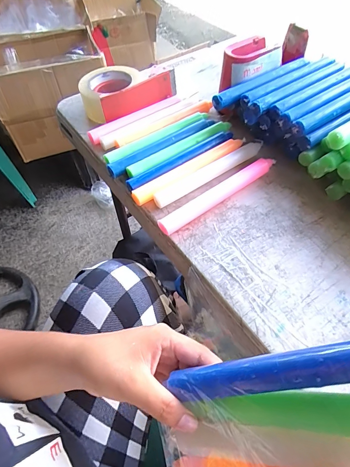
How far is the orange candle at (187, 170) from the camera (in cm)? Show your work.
Edges: (133, 200), (242, 140)
True size ≈ 18.9 cm
Apparent size = √((242 − 133)² + (200 − 140)²) = 124 px
Focal length ≈ 300 px
Distance from the camera = focal length × true size / apparent size = 300 × 18.9 / 124 = 45.7 cm
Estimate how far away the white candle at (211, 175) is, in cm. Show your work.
Edges: (155, 203), (261, 144)
True size ≈ 18.4 cm
Apparent size = √((261 − 155)² + (203 − 144)²) = 121 px
Distance from the camera = focal length × true size / apparent size = 300 × 18.4 / 121 = 45.6 cm
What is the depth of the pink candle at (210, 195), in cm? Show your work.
Edges: (160, 230), (274, 160)
True size ≈ 18.8 cm
Apparent size = √((274 − 160)² + (230 − 160)²) = 134 px
Distance from the camera = focal length × true size / apparent size = 300 × 18.8 / 134 = 42.1 cm
